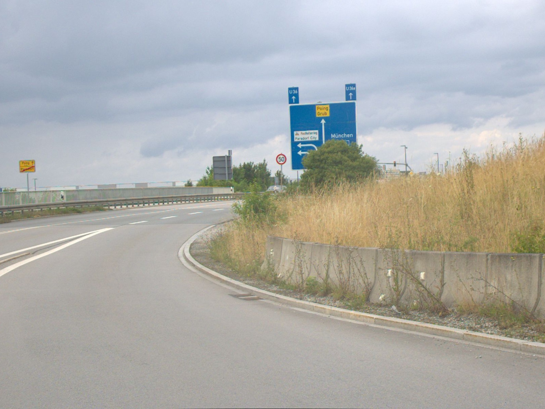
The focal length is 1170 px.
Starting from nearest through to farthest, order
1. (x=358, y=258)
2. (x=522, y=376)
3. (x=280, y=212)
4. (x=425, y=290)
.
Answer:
1. (x=522, y=376)
2. (x=425, y=290)
3. (x=358, y=258)
4. (x=280, y=212)

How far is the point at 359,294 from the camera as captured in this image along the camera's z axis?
16728 millimetres

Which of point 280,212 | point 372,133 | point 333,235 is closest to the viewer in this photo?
point 333,235

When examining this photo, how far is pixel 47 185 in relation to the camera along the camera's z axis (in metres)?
62.4

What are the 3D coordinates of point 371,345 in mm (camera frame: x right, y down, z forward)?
(1007, 1435, 11943)

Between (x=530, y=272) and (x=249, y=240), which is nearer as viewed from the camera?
(x=530, y=272)

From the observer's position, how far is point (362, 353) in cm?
1115

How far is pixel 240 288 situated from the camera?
20.8 metres

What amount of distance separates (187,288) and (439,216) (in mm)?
5122

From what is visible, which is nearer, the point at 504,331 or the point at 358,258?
the point at 504,331

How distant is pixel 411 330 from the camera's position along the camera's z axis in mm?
13439

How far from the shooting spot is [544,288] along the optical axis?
12.8 metres

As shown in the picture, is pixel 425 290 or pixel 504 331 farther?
pixel 425 290

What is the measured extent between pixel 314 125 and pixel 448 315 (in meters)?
48.5

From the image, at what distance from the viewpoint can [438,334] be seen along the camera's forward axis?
1280 cm

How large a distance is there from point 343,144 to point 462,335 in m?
41.5

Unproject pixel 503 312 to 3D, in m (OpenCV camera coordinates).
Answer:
(2.55, 1.18, 12.87)

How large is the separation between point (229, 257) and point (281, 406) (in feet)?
60.2

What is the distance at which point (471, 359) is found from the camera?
10.5 metres

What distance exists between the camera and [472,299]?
1357 centimetres

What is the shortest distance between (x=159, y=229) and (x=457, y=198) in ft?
80.0

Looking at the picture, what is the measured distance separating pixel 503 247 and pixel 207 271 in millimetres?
10365

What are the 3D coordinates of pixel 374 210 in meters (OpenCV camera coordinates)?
(2.02, 0.11, 23.11)
